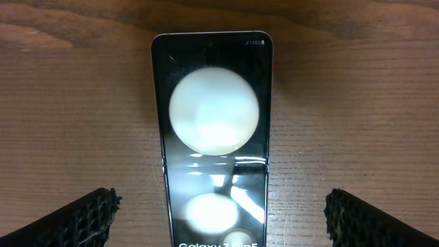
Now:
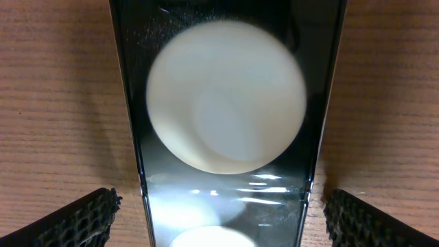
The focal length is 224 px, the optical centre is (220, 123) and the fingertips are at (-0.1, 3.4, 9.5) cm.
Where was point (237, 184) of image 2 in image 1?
[224, 161]
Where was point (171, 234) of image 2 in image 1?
[182, 201]
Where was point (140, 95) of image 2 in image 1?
[165, 107]
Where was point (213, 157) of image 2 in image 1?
[208, 144]
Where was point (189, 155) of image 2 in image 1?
[193, 143]
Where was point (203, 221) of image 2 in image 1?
[203, 190]
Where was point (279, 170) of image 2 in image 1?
[248, 151]
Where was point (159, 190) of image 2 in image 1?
[175, 167]
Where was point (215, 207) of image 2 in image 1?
[210, 179]
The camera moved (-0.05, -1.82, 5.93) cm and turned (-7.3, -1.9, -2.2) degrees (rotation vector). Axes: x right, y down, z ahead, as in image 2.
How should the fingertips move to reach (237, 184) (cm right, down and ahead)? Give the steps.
Match in image 1: (224, 161)
Lens distortion: small
Corrected for the turn = (224, 161) rotated by (7.3, 1.9, 2.2) degrees = (230, 132)
Shift in y = 132 − 184 = -52 px
Pixels from centre = 132 − 123 = 9 px
Depth = (focal length × move down − pixels from centre × move ahead) ÷ shift = (224 × (-1.82) − 9 × 5.93) ÷ (-52) = (-407.68 − 53.37) ÷ (-52) = -461.05 ÷ (-52) = 8.9 cm
Right of the camera = (x − centre x) × depth ÷ focal length = (237 − 220) × 8.9 ÷ 224 = 0.7 cm
Down from the camera = (y − centre y) × depth ÷ focal length = (184 − 123) × 8.9 ÷ 224 = 2.4 cm
From the fingertips = (right, down, depth) − fingertips = (0.7, 2.4, 8.9) − (-0.1, 3.4, 9.5) = (0.8, -1.0, -0.6) cm
Between the fingers? maybe
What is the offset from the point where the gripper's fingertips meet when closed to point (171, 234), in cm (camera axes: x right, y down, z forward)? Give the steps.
Match in image 1: (182, 201)
Lens distortion: small
Corrected for the turn = (182, 201) rotated by (7.3, 1.9, 2.2) degrees = (188, 169)
Shift in y = 169 − 234 = -65 px
Pixels from centre = 169 − 123 = 46 px
Depth = (focal length × move down − pixels from centre × move ahead) ÷ shift = (224 × (-1.82) − 46 × 5.93) ÷ (-65) = (-407.68 − 272.78) ÷ (-65) = -680.46 ÷ (-65) = 10.5 cm
Right of the camera = (x − centre x) × depth ÷ focal length = (171 − 220) × 10.5 ÷ 224 = -2.3 cm
Down from the camera = (y − centre y) × depth ÷ focal length = (234 − 123) × 10.5 ÷ 224 = 5.2 cm
From the fingertips = (right, down, depth) − fingertips = (-2.3, 5.2, 10.5) − (-0.1, 3.4, 9.5) = (-2.2, 1.8, 1.0) cm
Between the fingers? no
